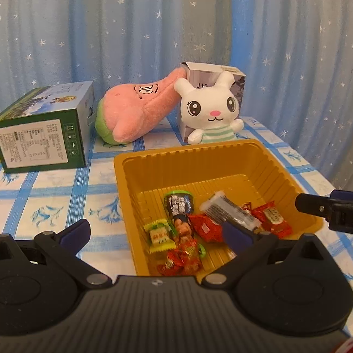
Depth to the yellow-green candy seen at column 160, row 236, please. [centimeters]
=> 24.5 cm
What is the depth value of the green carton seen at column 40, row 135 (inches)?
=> 12.3 in
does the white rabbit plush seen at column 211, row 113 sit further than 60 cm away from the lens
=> no
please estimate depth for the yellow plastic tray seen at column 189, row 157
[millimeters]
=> 333 mm
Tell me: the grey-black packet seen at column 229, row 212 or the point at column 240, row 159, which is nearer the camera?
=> the grey-black packet seen at column 229, row 212
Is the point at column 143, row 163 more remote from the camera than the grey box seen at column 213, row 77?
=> no
